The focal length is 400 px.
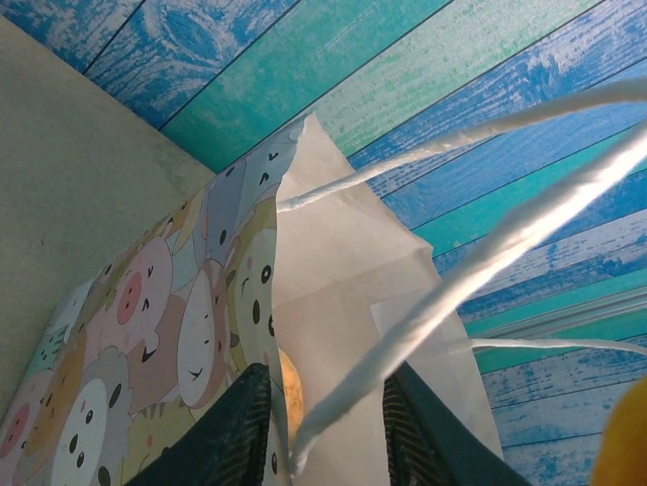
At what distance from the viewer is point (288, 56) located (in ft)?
1.404

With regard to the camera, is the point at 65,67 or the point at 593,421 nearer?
the point at 65,67

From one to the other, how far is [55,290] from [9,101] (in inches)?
6.81

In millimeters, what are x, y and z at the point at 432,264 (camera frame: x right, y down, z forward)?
(62, 12, 228)

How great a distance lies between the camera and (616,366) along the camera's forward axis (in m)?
0.784

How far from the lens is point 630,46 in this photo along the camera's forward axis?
1.408 ft

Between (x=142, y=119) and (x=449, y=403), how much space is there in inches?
17.16

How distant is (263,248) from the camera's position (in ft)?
0.392

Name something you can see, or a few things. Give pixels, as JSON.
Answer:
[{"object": "cord handle", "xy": [475, 258]}]

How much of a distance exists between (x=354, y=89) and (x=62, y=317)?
0.369 metres

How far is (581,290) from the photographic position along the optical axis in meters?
0.819

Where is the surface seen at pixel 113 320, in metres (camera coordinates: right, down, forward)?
(-0.104, 0.038, 0.192)

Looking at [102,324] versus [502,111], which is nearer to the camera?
[102,324]

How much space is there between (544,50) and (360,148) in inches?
9.22

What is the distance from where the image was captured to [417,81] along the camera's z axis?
0.456 metres

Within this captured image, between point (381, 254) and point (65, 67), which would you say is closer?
point (381, 254)

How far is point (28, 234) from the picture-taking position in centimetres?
31.0

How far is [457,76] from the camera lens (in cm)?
45.3
